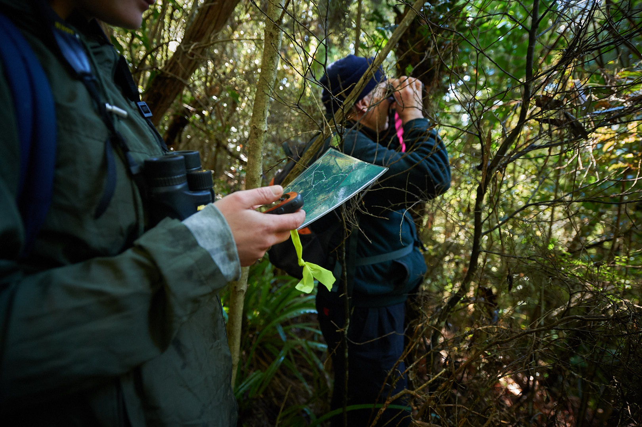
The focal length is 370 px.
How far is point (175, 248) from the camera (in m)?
0.523
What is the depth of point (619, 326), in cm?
81.0
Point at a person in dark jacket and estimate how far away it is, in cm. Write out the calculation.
Position in the image: (379, 237)
Edges: (366, 425), (382, 71)
Size in the image = √((382 - 366)² + (425 - 71)²) = 354 px
True size ≈ 109.3 cm
Depth = focal length × true size / size in the image = 370 × 109.3 / 354 = 114.2 cm
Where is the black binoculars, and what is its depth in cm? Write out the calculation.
Position in the image: (176, 185)
Edges: (148, 225), (199, 155)
Size in the image = √((199 - 148)² + (225 - 155)²) = 87 px
True size ≈ 13.9 cm
Depth = focal length × true size / size in the image = 370 × 13.9 / 87 = 59.1 cm
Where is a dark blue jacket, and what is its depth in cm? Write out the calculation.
Position in the image: (393, 207)
Edges: (376, 306), (407, 122)
Size in the image = √((407 - 376)² + (306 - 122)²) = 187 px
True size ≈ 56.3 cm
Depth = focal length × true size / size in the image = 370 × 56.3 / 187 = 111.4 cm
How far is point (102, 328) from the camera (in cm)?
47.6
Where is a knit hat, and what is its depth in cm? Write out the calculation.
Position in the image: (346, 80)
Edges: (321, 98), (373, 60)
Size in the image = √((373 - 321)² + (98 - 60)²) = 64 px
True size ≈ 20.5 cm
Depth = focal length × true size / size in the image = 370 × 20.5 / 64 = 118.5 cm
